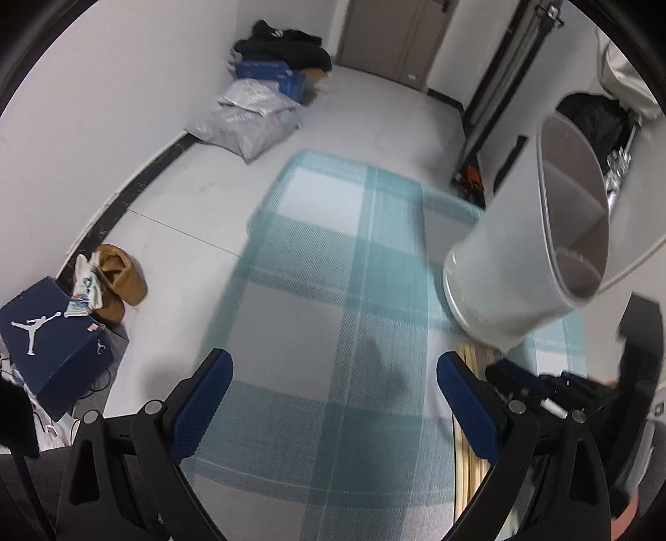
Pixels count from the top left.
Need depth of the point at column 134, row 212 from the camera. [cm] Digits only.
67.2
The teal plaid cloth @ column 316, row 258 — depth (cm)? Digits only.
20.6
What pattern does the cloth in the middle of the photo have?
It has a plaid pattern of teal and white.
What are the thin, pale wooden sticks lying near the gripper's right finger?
They look like chopsticks.
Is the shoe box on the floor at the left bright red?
No, it's dark blue.
Range to the grey utensil holder @ column 520, row 266 (cm)? Digits only.
12.9
